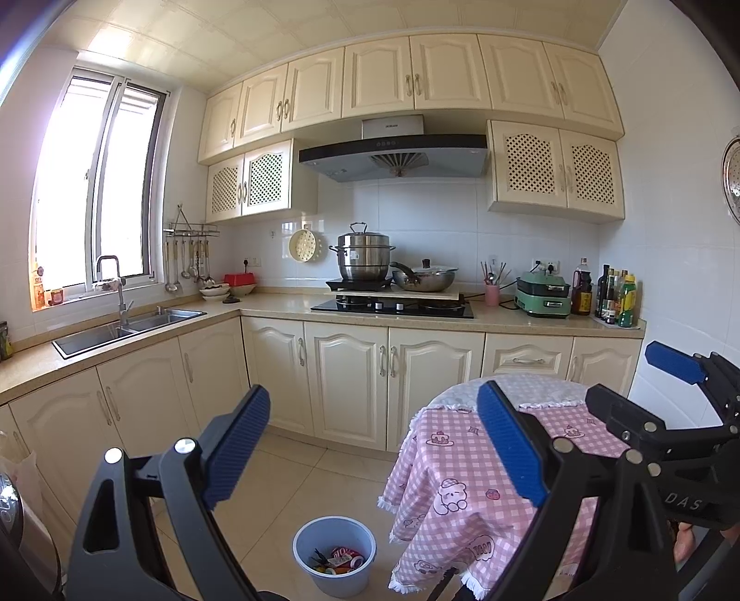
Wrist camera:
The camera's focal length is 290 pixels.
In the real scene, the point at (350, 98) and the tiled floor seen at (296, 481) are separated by 194.0 cm, point to point.
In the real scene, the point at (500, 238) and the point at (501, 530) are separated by 150.4 cm, point to point.
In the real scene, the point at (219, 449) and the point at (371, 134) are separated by 147.3 cm, point to point.
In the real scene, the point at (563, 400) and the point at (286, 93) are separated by 191.9 cm, point to point.
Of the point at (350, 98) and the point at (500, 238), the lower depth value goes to the point at (350, 98).
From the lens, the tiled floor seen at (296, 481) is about 117.4 cm away.
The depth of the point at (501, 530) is 29.6 cm.
